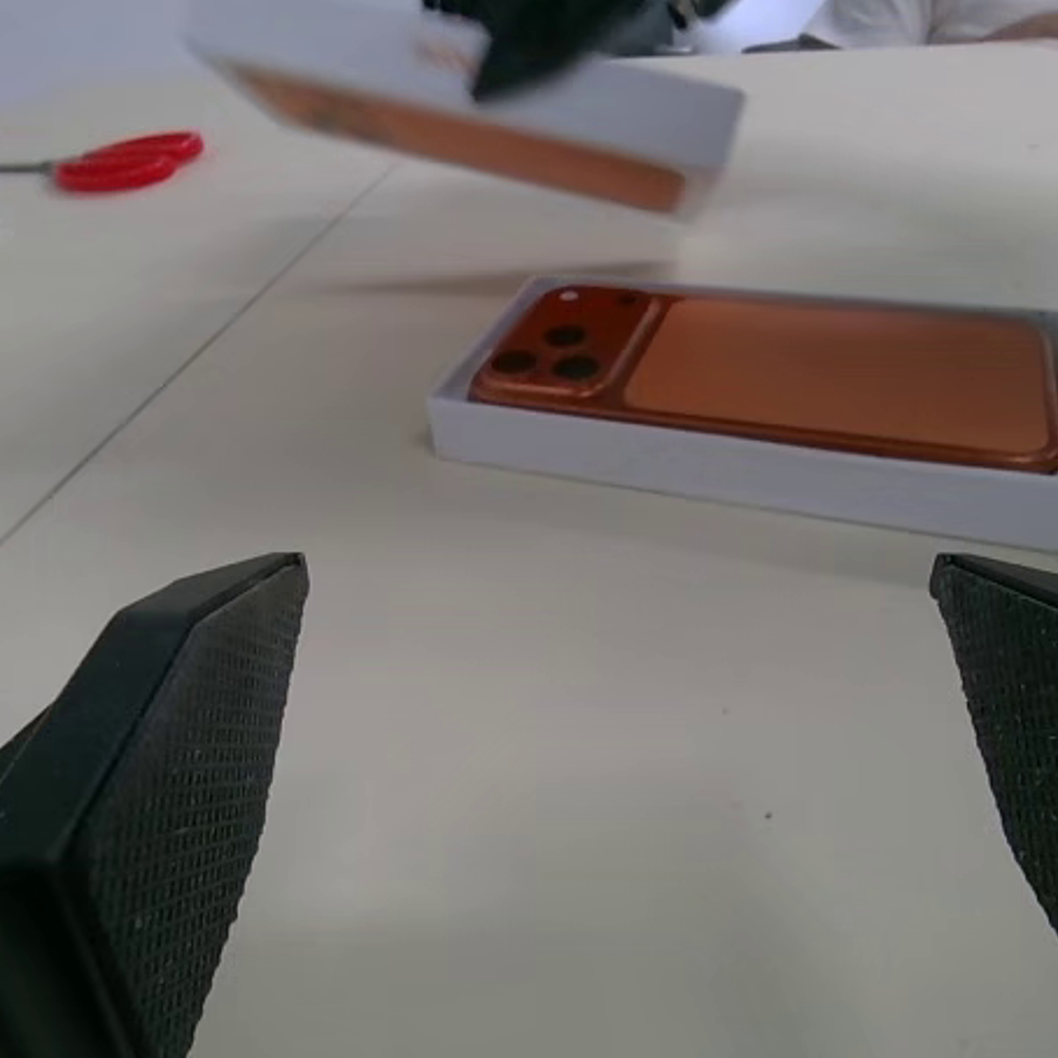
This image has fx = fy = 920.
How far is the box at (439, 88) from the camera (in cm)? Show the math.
Actual span ≈ 18.2 cm
Opposite edges: (189, 26), (724, 159)
Span in the image = sqrt((724 - 189)^2 + (159 - 26)^2) = 551 px
Depth = focal length * actual span / span in the image = 920 * 18.2 / 551 = 30.4 cm
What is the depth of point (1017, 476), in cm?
22.2
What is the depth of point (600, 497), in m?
0.265
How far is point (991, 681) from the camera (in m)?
0.092
